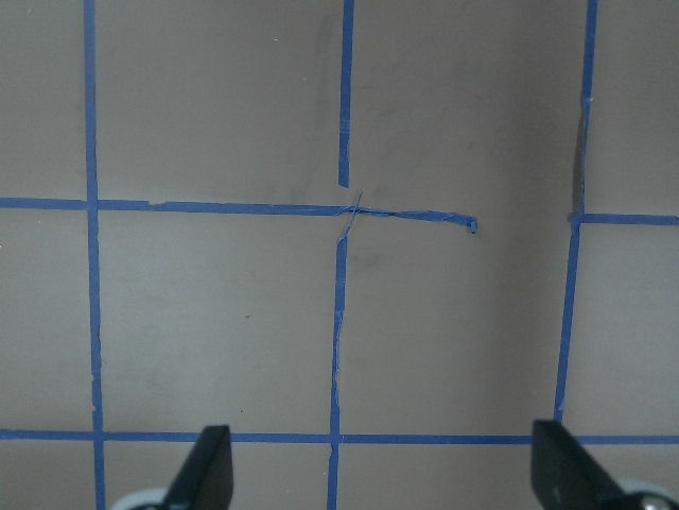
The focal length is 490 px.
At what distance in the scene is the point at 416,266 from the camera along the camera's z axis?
1.637 feet

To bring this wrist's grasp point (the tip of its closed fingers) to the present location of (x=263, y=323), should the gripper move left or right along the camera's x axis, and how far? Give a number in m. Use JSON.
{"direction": "left", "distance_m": 0.090}

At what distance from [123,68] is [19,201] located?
16.4cm

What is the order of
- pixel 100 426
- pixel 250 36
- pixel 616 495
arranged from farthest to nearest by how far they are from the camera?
pixel 100 426
pixel 250 36
pixel 616 495

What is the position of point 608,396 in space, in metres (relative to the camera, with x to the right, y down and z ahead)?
(0.286, 0.150, 0.524)

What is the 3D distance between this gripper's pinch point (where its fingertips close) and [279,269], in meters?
0.345

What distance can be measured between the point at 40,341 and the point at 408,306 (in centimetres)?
37.3

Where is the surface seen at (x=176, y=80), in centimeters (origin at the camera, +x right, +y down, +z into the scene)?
(-15.6, -16.8, 46.8)

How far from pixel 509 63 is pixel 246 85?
0.838 ft

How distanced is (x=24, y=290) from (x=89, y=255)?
7.4 cm

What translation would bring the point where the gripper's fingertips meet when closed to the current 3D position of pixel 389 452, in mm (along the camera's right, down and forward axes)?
(40, 149, 362)

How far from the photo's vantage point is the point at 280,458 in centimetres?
51.9

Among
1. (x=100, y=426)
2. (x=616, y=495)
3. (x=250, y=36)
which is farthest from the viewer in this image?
(x=100, y=426)

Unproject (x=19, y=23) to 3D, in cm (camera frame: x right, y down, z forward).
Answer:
(-30.0, -21.7, 45.6)

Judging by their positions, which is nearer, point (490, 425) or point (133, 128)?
point (133, 128)

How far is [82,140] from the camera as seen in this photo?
1.546ft

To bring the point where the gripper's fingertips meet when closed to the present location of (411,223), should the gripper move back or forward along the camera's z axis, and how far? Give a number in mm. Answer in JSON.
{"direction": "forward", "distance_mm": 333}

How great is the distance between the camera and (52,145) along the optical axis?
471 mm

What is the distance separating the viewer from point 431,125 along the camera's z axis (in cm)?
48.2

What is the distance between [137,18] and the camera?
0.460 m

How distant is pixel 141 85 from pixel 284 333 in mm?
277

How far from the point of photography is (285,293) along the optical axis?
19.58 inches

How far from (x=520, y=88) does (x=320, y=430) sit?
400 millimetres

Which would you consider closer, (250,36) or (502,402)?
(250,36)

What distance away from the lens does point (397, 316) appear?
50.5 centimetres

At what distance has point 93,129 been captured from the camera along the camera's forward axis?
470 millimetres
